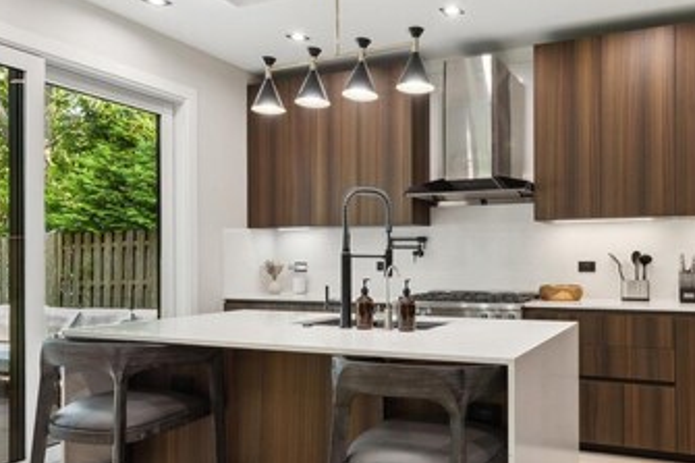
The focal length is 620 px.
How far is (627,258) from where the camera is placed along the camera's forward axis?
3.85 m

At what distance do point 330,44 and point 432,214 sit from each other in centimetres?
140

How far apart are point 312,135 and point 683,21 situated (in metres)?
2.68

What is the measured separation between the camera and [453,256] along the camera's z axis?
449 centimetres

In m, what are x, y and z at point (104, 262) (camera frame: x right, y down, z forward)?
(-1.49, 0.20, 4.17)

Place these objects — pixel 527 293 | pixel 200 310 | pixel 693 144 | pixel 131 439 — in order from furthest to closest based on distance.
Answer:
1. pixel 200 310
2. pixel 527 293
3. pixel 693 144
4. pixel 131 439

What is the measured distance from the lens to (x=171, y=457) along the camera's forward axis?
8.65ft

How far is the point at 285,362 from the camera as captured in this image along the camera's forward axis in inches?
93.3

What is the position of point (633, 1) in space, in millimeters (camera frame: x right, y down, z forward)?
(1643, -1320, 3358)

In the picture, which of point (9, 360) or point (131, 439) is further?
point (9, 360)

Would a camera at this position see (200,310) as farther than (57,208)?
Yes

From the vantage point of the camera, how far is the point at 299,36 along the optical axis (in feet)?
13.9

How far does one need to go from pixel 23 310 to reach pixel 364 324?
207cm

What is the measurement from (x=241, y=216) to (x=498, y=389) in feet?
11.4

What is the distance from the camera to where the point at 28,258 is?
139 inches

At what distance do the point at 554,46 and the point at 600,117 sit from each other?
0.56m

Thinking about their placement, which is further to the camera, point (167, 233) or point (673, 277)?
point (167, 233)

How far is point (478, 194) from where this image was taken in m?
4.06

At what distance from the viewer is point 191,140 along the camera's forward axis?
4599 millimetres

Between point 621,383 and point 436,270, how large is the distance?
1629mm

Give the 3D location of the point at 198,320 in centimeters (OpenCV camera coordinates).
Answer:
(-64, 40, 285)

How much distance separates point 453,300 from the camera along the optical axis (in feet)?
12.7

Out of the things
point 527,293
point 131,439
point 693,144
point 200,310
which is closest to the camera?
point 131,439
